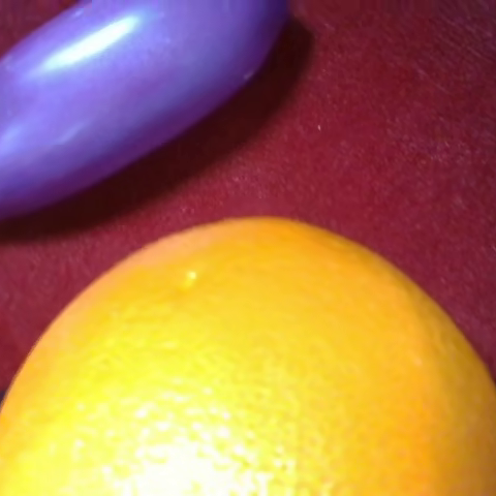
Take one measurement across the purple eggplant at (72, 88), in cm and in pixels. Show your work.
Physical size ≈ 4.8 cm
Endpoints: (37, 29), (120, 168)
Apparent size = sqrt((120 - 37)^2 + (168 - 29)^2) = 162 px
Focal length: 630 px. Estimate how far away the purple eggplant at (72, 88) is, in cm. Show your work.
Depth = focal length * physical size / apparent size = 630 * 4.8 / 162 = 18.7 cm
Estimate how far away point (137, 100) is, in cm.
18.6
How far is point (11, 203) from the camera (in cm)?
20.1
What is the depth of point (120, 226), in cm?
23.0
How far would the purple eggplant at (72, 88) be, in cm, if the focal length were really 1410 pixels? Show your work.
Depth = focal length * physical size / apparent size = 1410 * 4.8 / 162 = 41.8 cm
